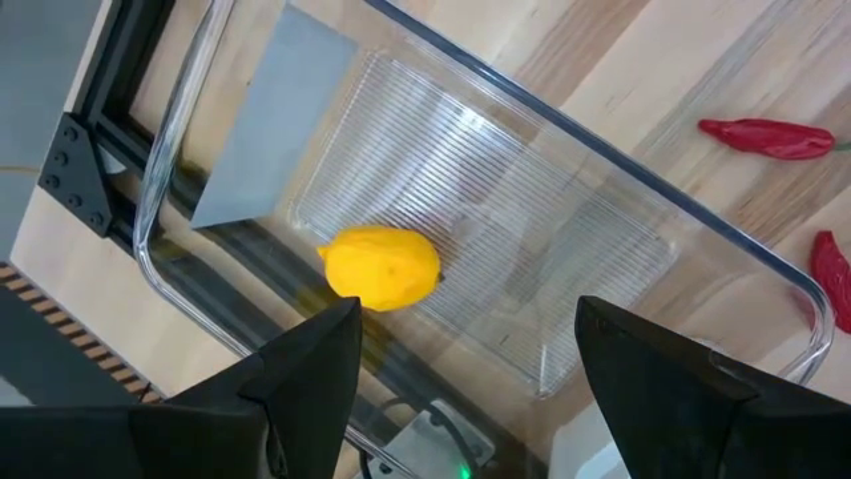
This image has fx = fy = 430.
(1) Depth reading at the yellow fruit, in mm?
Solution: 228
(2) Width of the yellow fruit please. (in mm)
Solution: 63
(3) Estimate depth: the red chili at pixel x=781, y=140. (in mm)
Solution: 201
